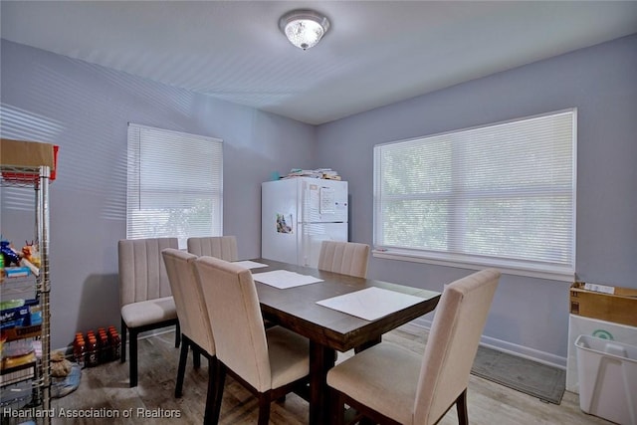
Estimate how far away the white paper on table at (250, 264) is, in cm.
257.8
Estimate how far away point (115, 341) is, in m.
2.436
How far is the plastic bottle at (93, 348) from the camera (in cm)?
230.7
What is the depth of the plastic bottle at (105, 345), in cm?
238.1
